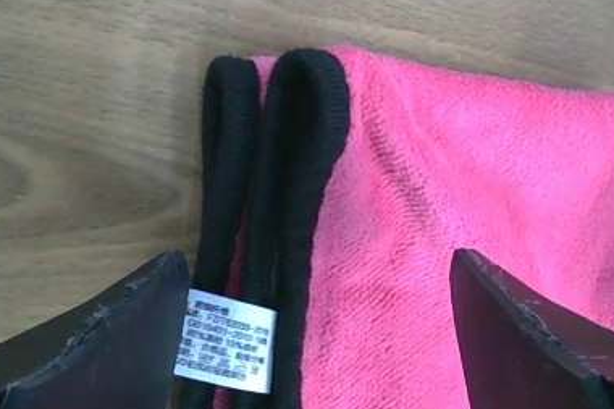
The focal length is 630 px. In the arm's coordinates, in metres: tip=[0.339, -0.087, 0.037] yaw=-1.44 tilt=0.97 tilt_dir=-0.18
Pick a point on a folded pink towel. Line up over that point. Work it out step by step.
Folded pink towel: pixel (480, 220)
Going straight down, the gripper lands at: (298, 263)
Error right in the image ~ 0.060 m
Error up in the image ~ 0.009 m
Image right, in the arm's axes = (cos(yaw), sin(yaw)) = (cos(-1.44), sin(-1.44)) = (0.130, -0.991)
Image up, in the arm's axes = (-sin(yaw), cos(yaw)) = (0.991, 0.130)
Move = error right * image right + error up * image up = 0.060 * (0.130, -0.991) + 0.009 * (0.991, 0.130) = (0.017, -0.058) m
Goal = tip + move = (0.339, -0.087) + (0.017, -0.058) = (0.356, -0.145) m
Distance to move = sqrt(0.017**2 + (-0.058)**2) = 0.060 m
Lined up to begin with (within 0.02 m)? 0.060 >= 0.02, so no
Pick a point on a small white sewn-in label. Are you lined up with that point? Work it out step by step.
Small white sewn-in label: pixel (225, 343)
Going straight down, the gripper lands at: (298, 263)
Error right in the image ~ -0.019 m
Error up in the image ~ -0.019 m
Image right, in the arm's axes = (cos(yaw), sin(yaw)) = (cos(-1.44), sin(-1.44)) = (0.130, -0.991)
Image up, in the arm's axes = (-sin(yaw), cos(yaw)) = (0.991, 0.130)
Move = error right * image right + error up * image up = -0.019 * (0.130, -0.991) + (-0.019) * (0.991, 0.130) = (-0.021, 0.016) m
Goal = tip + move = (0.339, -0.087) + (-0.021, 0.016) = (0.318, -0.071) m
Distance to move = sqrt((-0.021)**2 + 0.016**2) = 0.026 m
Lined up (within 0.02 m)? 0.026 >= 0.02, so no
